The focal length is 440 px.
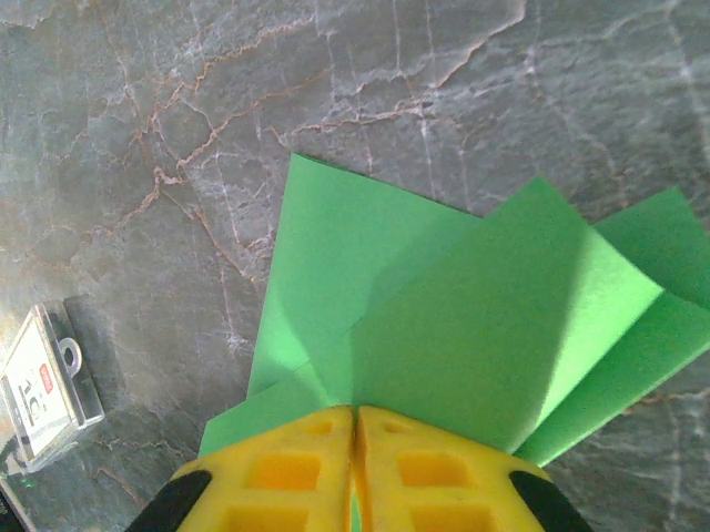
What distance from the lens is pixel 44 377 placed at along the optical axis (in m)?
0.18

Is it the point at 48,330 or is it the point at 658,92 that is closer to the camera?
the point at 658,92

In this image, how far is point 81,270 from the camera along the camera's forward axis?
0.17m

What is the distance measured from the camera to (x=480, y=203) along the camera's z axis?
7.1 cm

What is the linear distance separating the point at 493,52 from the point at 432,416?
61mm

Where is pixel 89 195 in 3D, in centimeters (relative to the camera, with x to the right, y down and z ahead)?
(-9.8, -2.4, 15.6)

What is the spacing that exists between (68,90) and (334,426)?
0.15m

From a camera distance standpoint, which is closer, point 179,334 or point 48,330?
point 179,334

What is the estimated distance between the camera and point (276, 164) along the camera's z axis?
97 mm

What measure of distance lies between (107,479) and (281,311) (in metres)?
0.15

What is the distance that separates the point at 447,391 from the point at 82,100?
154mm

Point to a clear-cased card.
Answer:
(44,382)

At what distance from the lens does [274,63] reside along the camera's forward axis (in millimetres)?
93

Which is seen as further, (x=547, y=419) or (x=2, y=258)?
(x=2, y=258)

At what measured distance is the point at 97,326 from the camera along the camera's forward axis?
16.9 cm

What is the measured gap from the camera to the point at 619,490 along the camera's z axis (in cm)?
6.4

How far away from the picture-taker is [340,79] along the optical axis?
8.4cm

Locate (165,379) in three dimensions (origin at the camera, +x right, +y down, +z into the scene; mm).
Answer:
(-64, 39, 142)
